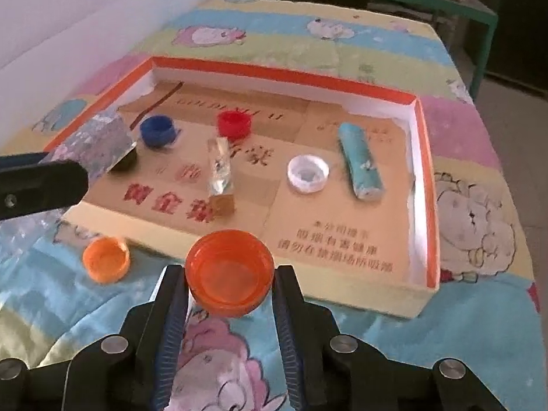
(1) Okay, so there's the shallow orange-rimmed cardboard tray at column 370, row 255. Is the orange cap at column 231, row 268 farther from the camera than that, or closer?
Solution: Closer.
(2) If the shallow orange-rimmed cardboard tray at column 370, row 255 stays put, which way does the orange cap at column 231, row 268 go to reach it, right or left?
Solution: Right.
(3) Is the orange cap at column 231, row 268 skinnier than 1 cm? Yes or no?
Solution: No.
